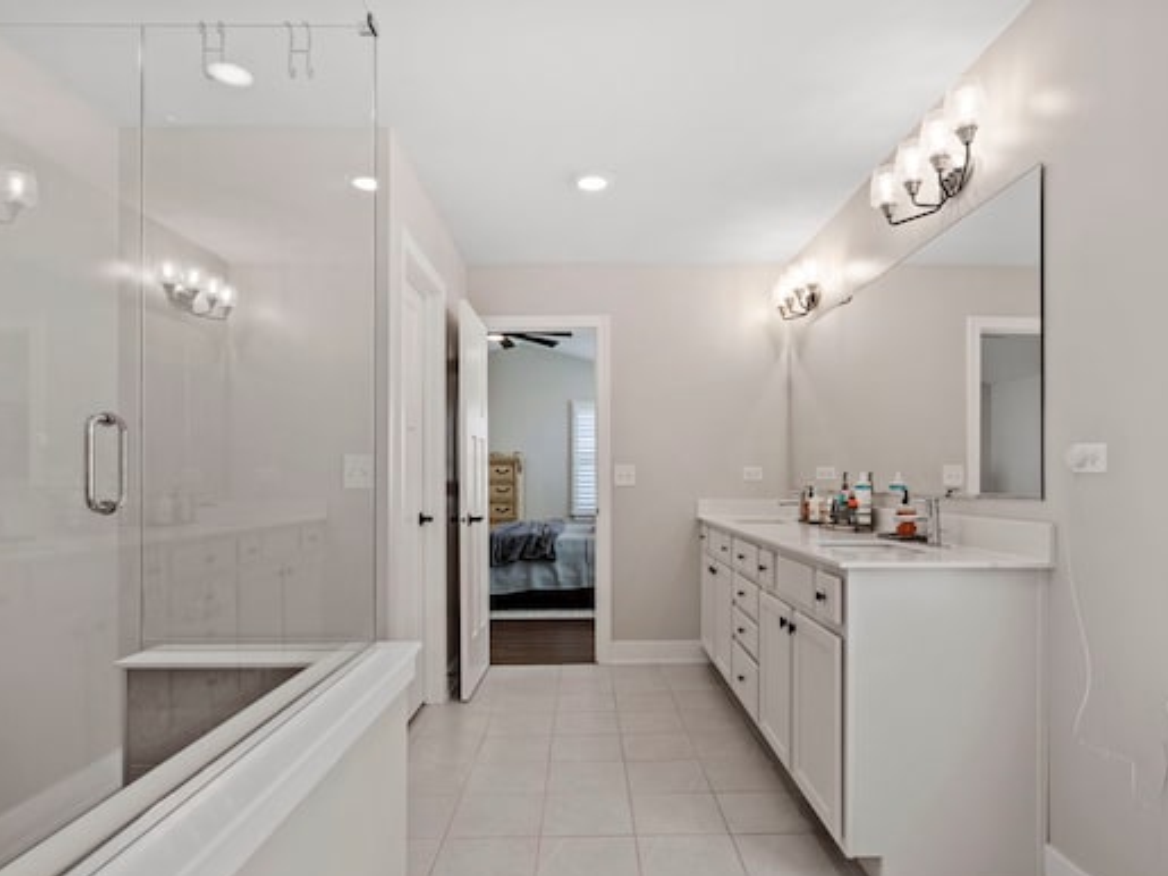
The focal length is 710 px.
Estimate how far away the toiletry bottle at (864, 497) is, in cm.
310.9
